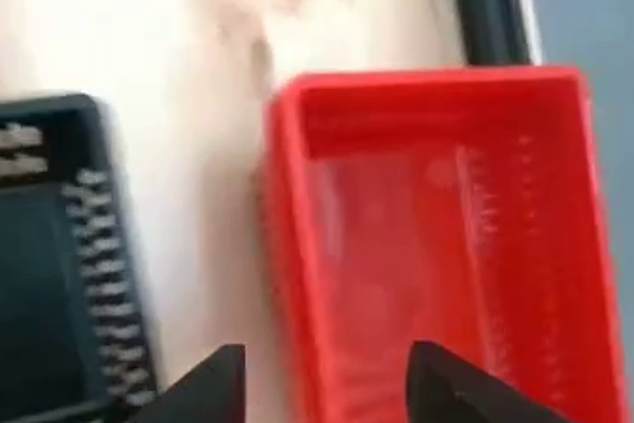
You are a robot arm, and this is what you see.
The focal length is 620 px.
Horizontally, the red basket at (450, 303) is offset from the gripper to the right.
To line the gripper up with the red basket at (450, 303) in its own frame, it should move 7.1cm to the right and 5.5cm down.
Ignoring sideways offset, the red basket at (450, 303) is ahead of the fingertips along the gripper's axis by 15.2cm.
